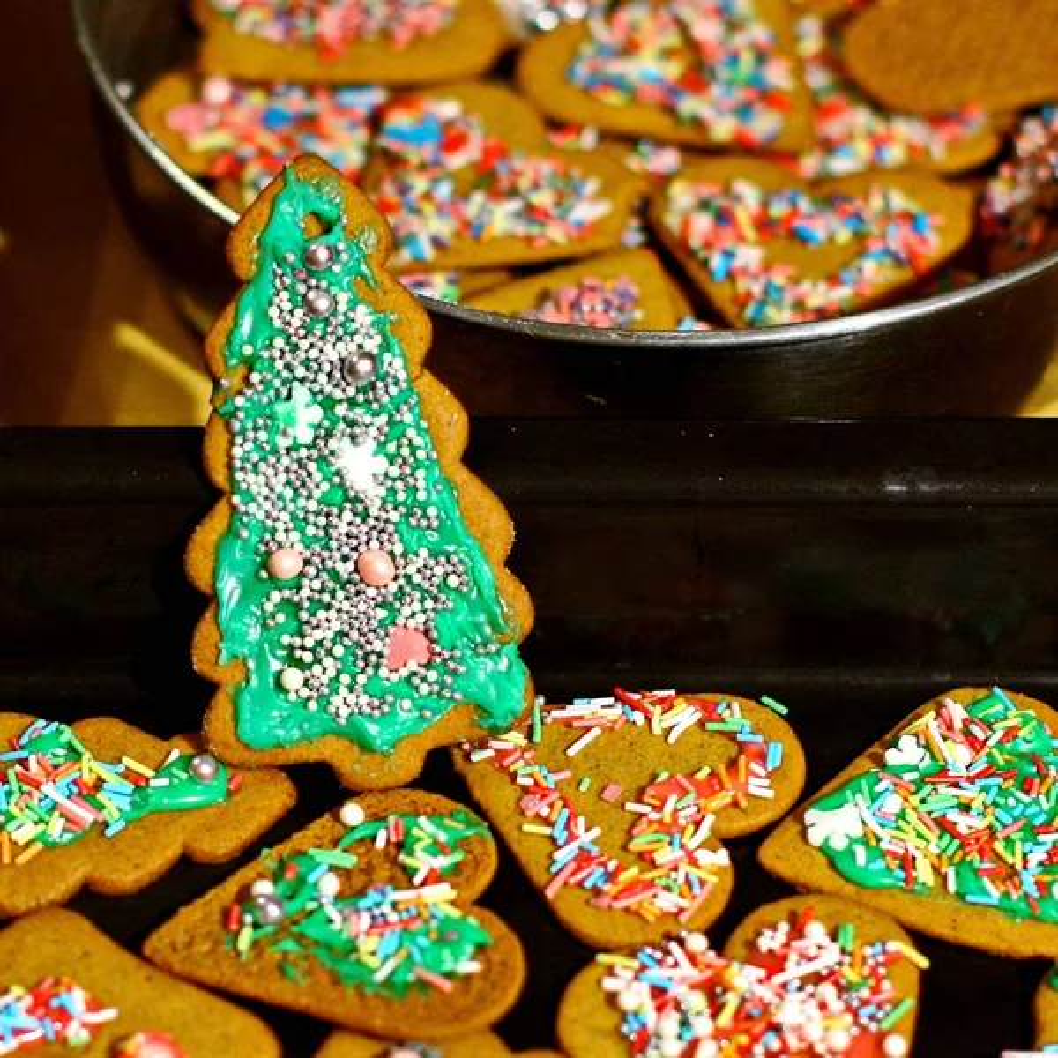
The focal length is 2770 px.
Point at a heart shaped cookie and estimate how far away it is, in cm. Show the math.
Location: (351, 924)
Endpoints: (147, 942), (496, 917)
Span in the image = √((496 - 147)² + (942 - 917)²) = 350 px
Actual span ≈ 5.6 cm
Distance from the camera = focal length × actual span / span in the image = 2770 × 5.6 / 350 = 44.3 cm
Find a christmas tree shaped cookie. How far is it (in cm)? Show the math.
Location: (346, 508)
Endpoints: (298, 159), (378, 783)
Span in the image = √((378 - 298)² + (783 - 159)²) = 629 px
Actual span ≈ 10.3 cm
Distance from the camera = focal length × actual span / span in the image = 2770 × 10.3 / 629 = 45.4 cm
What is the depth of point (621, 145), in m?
0.609
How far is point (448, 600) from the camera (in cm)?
45.9
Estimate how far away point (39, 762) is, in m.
0.466
